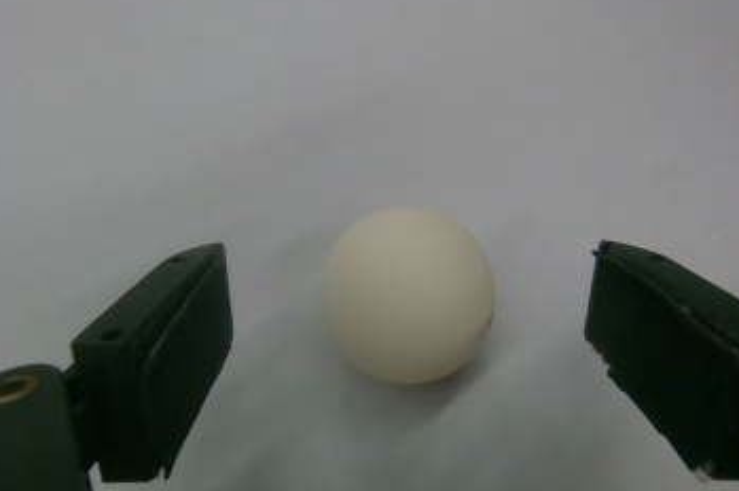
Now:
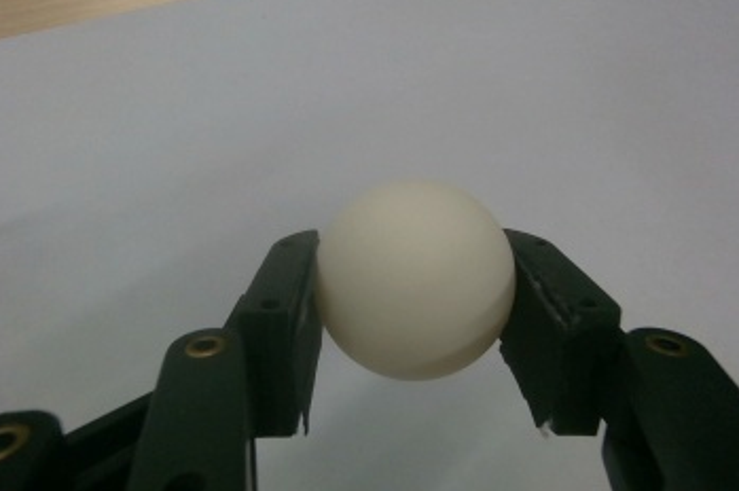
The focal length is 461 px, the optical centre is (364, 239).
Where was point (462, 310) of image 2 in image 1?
moved
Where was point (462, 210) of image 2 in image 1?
moved
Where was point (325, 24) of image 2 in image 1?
out of view
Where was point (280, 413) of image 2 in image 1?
on the gripper
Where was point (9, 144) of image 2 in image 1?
out of view
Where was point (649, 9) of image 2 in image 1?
out of view
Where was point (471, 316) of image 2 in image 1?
moved
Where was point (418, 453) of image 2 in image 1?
out of view
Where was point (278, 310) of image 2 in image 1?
on the gripper
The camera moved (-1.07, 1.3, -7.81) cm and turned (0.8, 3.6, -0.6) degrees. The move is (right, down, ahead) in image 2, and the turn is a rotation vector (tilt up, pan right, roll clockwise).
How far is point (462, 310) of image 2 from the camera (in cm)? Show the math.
In image 1: it moved, so can't triangulate
Estimated depth ~ 7.1 cm
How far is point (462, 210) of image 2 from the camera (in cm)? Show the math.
In image 1: it moved, so can't triangulate
Estimated depth ~ 7.6 cm
